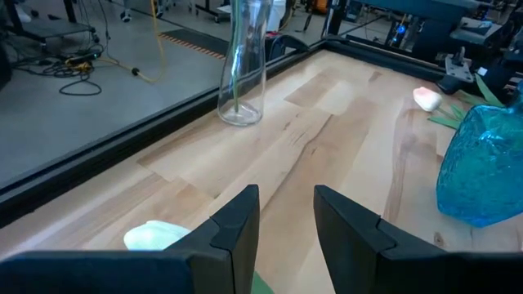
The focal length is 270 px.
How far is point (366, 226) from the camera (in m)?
0.07
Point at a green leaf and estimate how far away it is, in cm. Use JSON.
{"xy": [458, 111], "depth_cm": 45.5}
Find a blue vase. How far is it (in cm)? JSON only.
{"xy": [480, 179], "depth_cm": 22.0}
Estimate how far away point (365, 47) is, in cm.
65.8
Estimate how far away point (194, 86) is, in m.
2.23
